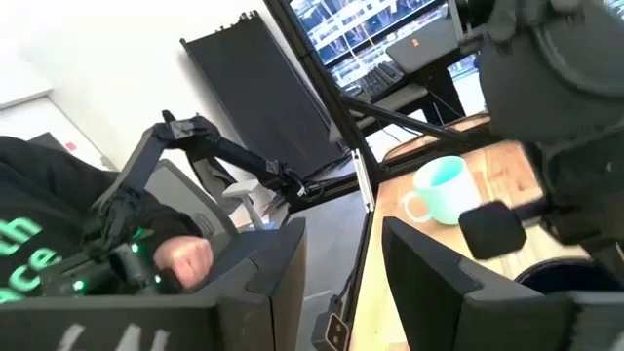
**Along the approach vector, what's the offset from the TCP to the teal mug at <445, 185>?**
36.0 cm.

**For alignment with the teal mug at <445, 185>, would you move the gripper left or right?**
Right.

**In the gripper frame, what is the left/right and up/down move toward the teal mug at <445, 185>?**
Right: 18.5 cm, then down: 13.0 cm.

